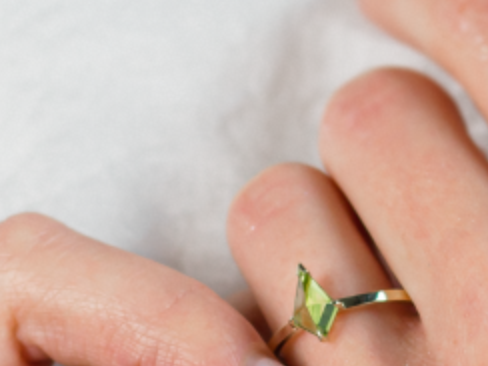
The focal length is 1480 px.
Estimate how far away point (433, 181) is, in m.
0.196
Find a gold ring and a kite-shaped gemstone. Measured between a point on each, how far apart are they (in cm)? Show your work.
Gold ring: pixel (325, 309), depth ≈ 19.1 cm
Kite-shaped gemstone: pixel (313, 307), depth ≈ 19.1 cm
Offset in the image plane ≈ 0.2 cm
Depth offset = 19.1 − 19.1 = 0.0 cm
Straight-line distance = √(offset in the image plane² + depth offset²) = √(0.2² + 0.0²) = 0.2 cm
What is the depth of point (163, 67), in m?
0.237
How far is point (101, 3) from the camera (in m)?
0.240
